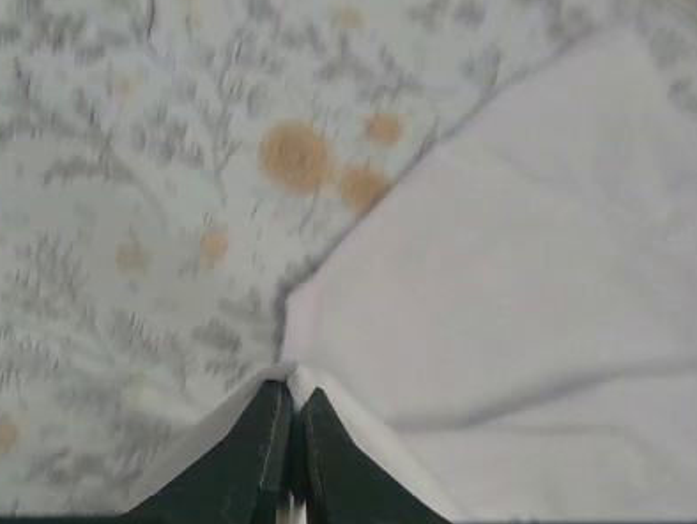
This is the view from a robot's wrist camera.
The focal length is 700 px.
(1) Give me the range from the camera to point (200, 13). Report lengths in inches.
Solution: Maybe 14.7 in.
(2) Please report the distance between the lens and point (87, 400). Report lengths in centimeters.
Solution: The depth is 30.6 cm.
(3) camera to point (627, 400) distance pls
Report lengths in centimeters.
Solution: Point (627, 400) sits about 40.2 cm away.
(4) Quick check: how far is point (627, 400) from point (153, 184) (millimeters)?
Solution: 288 mm or so.
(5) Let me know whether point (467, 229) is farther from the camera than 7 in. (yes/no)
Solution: yes
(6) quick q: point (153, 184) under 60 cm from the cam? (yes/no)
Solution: yes
